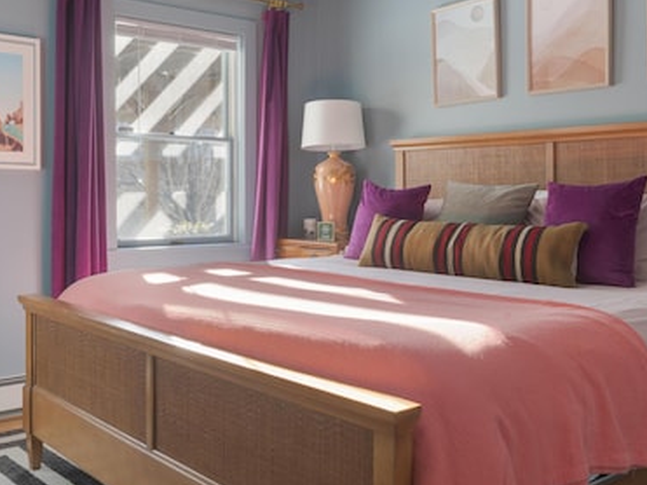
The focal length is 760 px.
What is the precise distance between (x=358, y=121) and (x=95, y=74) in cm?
153

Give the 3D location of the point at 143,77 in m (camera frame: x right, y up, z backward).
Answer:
(-1.02, 0.94, -4.26)

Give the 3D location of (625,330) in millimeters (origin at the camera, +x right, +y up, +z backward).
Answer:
(802, -233, -2046)

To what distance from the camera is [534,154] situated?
12.1ft

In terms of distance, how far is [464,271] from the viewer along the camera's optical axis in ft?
9.65

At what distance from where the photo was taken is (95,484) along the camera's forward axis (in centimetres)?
281

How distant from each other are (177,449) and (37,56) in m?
2.42

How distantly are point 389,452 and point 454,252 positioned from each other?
1.60 meters

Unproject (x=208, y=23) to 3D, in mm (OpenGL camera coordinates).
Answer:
(-679, 1292, -4414)

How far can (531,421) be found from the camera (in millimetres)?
1632

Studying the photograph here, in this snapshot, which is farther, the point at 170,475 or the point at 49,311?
the point at 49,311

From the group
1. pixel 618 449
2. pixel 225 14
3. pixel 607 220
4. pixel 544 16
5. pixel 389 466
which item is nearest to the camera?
pixel 389 466

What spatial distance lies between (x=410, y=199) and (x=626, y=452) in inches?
71.9

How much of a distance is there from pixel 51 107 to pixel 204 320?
2150mm

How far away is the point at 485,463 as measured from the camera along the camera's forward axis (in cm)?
149

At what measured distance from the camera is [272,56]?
4656 mm

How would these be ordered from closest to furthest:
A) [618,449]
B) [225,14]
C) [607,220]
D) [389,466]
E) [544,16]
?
[389,466], [618,449], [607,220], [544,16], [225,14]

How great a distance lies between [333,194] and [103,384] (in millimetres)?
2283

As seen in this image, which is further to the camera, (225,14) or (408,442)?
(225,14)

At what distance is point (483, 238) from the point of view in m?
2.91

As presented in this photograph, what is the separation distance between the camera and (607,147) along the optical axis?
11.2 ft

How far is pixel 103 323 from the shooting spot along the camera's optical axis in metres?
2.43

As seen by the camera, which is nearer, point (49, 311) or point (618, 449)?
point (618, 449)
